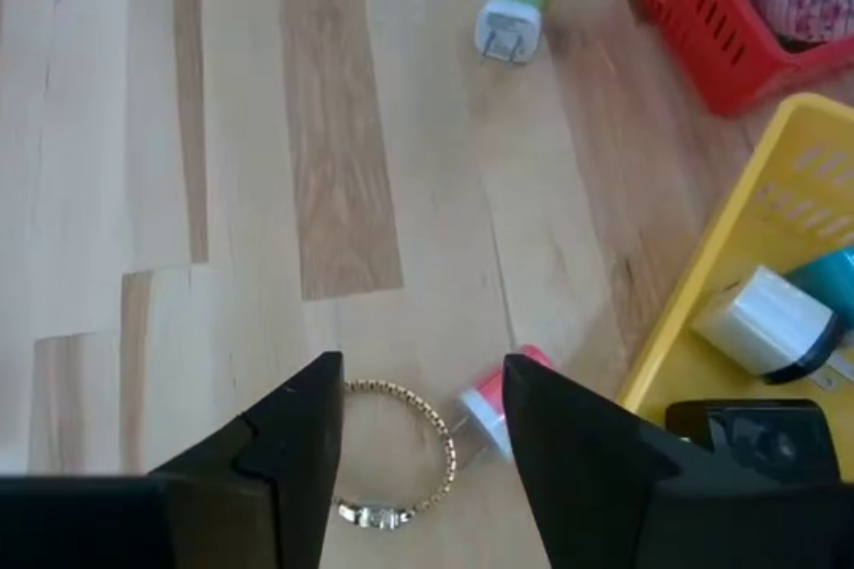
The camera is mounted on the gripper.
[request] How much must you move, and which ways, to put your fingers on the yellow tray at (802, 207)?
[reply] 0.16 meters to the right, 0.01 meters up, 0.11 meters forward
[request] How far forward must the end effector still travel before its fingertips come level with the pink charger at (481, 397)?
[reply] 0.07 meters
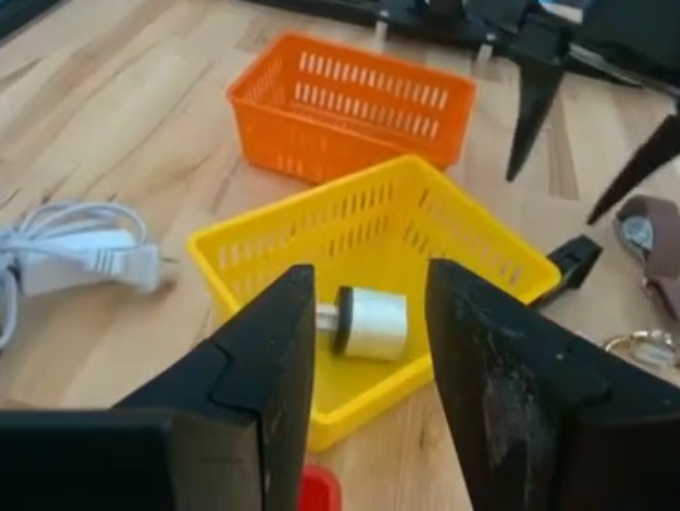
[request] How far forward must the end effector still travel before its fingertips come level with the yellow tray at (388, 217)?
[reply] 0.24 meters
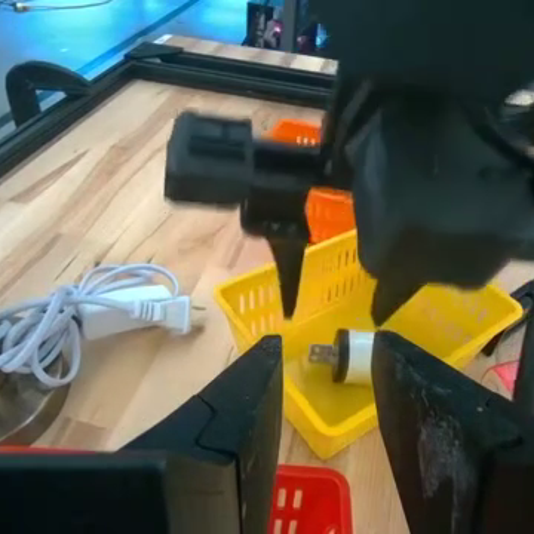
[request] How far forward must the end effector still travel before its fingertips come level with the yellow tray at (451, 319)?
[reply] 0.20 meters
